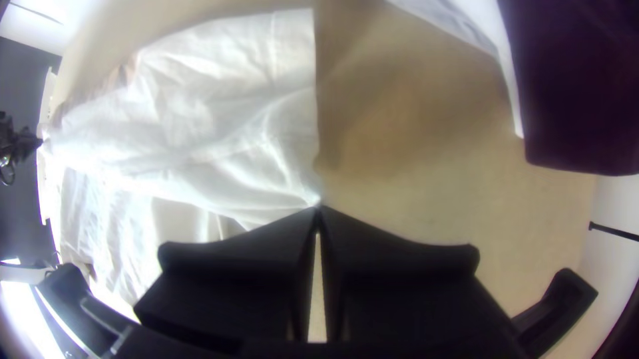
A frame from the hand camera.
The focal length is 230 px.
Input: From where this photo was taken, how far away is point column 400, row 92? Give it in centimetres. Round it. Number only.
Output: 15
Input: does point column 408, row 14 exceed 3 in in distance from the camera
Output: yes
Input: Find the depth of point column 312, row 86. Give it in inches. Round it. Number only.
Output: 6
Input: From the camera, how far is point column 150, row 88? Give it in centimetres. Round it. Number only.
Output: 18
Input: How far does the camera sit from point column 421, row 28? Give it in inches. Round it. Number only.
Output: 6
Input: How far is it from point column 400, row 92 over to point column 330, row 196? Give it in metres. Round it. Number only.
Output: 0.09
